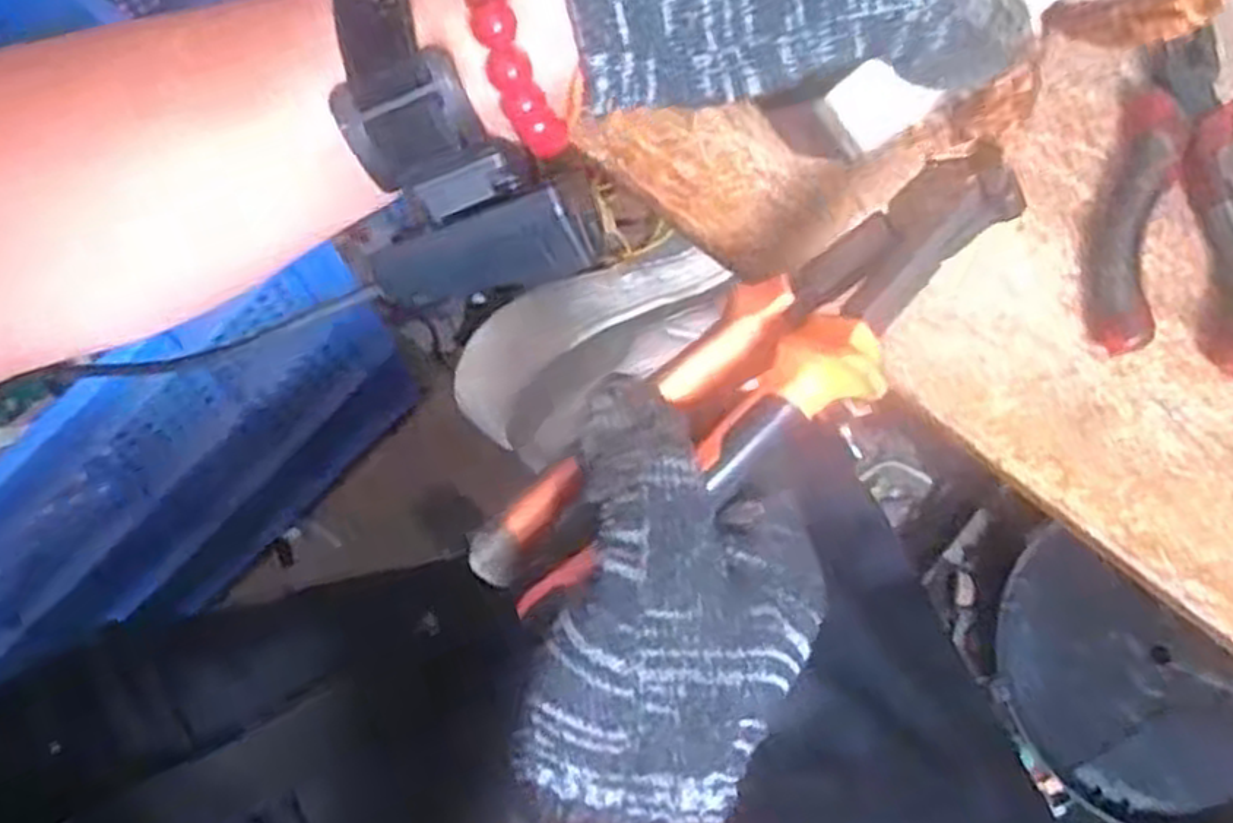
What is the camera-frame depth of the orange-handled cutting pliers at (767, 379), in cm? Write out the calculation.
Edges: (470, 564), (1025, 205)
Actual size across the view ≈ 19.6 cm
Apparent size = √((1025 − 470)² + (564 − 205)²) = 661 px
Focal length ≈ 1020 px
Distance = focal length × actual size / apparent size = 1020 × 19.6 / 661 = 30.2 cm
